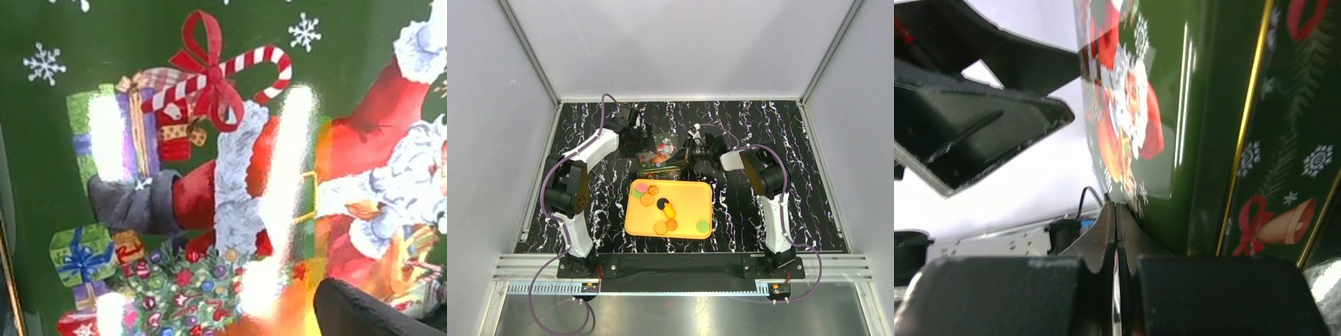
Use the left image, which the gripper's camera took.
| distance from camera to the surface at (371, 155) | 6.5 inches |
| the surface at (259, 138) distance to camera | 5.8 inches |
| the surface at (437, 270) camera depth | 7.5 inches |
| the surface at (291, 55) camera depth | 5.7 inches |
| larger camera distance the surface at (440, 205) or the surface at (348, 332) | The surface at (440, 205) |
| the surface at (52, 334) depth from viewpoint | 5.4 inches |
